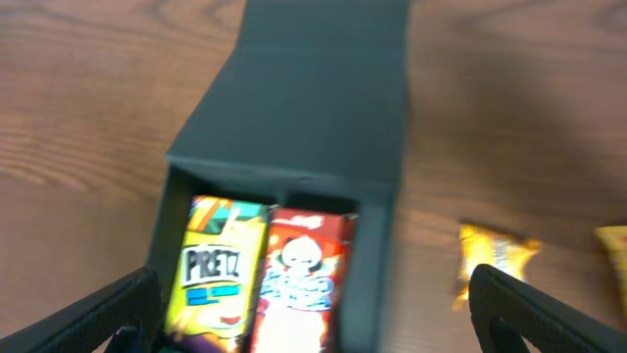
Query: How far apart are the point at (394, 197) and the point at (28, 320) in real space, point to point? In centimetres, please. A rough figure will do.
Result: Approx. 41 cm.
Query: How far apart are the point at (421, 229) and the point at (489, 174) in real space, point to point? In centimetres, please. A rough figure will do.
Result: Approx. 9 cm.
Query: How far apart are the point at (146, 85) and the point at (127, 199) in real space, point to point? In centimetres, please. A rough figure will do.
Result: Approx. 14 cm.
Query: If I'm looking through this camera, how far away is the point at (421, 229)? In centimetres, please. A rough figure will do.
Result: Approx. 31 cm.
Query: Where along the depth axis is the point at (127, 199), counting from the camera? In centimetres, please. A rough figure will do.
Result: Approx. 36 cm.
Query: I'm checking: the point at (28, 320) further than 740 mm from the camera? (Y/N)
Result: N.
